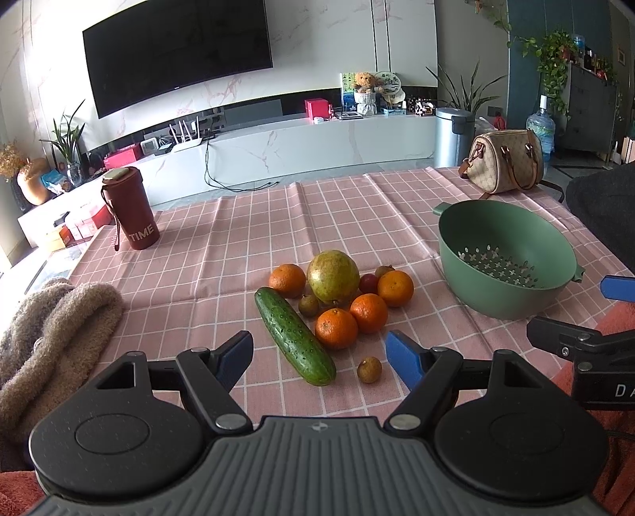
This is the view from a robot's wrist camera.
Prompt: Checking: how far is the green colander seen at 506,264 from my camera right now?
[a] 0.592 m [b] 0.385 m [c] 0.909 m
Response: [b]

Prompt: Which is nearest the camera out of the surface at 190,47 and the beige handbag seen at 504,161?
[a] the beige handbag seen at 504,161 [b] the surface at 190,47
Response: [a]

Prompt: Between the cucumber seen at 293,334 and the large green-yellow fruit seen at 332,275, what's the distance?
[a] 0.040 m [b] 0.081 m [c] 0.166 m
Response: [b]

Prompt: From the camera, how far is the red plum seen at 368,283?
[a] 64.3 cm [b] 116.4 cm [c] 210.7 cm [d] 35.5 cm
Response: [d]

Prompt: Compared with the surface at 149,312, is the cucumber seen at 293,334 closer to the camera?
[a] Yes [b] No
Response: [a]

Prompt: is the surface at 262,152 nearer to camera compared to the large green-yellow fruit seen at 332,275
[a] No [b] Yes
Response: [a]

